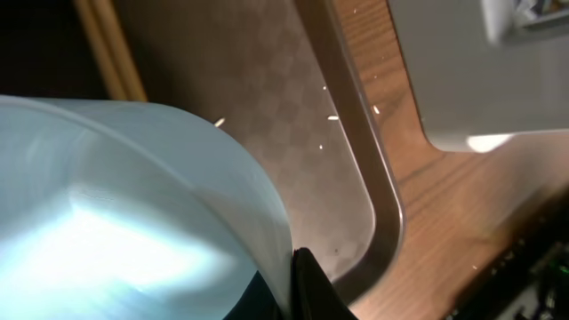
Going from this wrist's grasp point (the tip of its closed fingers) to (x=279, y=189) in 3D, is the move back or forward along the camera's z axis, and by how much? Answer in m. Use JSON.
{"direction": "forward", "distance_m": 0.081}

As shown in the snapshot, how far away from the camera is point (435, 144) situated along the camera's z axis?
216 mm

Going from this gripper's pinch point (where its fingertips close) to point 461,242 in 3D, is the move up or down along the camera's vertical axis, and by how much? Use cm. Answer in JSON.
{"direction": "down", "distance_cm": 3.7}

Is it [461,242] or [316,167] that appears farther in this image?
[461,242]

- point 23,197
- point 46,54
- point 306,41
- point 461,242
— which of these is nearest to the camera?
point 23,197

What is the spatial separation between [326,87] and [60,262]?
0.153 m

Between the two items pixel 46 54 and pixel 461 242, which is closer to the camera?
pixel 46 54

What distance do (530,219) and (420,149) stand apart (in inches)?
6.67

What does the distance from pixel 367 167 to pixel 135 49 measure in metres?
0.151

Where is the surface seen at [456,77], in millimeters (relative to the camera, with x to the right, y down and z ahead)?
(103, -50, 174)

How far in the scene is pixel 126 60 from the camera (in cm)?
13.3

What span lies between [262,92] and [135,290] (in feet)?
0.370

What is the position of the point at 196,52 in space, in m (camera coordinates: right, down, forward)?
(-0.047, -0.055, 0.148)

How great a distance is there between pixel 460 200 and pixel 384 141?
0.098 m

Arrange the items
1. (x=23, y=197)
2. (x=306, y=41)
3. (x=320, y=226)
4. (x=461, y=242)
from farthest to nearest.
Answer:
1. (x=461, y=242)
2. (x=320, y=226)
3. (x=306, y=41)
4. (x=23, y=197)

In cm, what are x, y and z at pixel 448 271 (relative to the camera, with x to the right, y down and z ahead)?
(14.0, 9.6, 24.7)

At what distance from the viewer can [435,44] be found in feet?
0.570

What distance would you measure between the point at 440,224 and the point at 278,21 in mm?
198

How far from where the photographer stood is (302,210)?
0.184m

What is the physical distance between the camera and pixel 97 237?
10.3 centimetres

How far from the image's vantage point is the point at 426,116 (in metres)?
0.205

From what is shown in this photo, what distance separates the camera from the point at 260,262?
66mm

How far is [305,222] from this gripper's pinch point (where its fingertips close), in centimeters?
9.2

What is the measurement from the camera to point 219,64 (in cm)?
15.3

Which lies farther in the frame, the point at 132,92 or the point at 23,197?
the point at 132,92

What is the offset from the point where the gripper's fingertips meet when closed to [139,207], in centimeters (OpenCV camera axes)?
(-4.9, -1.8, 0.3)

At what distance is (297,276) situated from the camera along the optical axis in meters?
0.072
